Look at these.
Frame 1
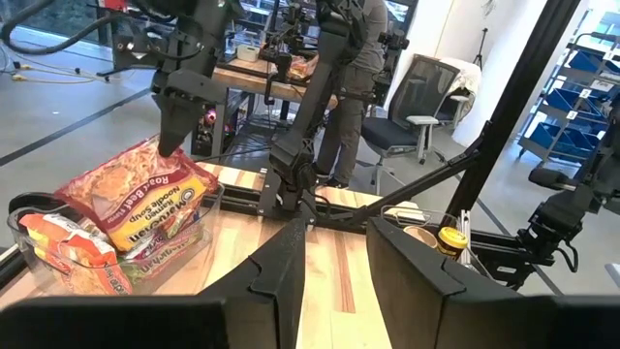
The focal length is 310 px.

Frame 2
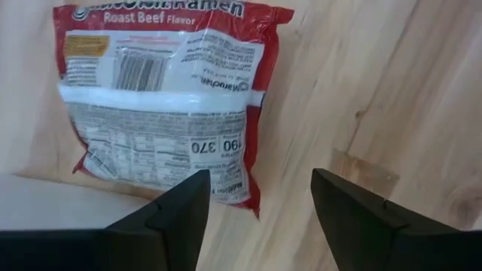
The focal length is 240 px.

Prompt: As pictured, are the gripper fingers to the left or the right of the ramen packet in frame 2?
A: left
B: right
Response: B: right

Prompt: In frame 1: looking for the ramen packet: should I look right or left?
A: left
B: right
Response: A: left

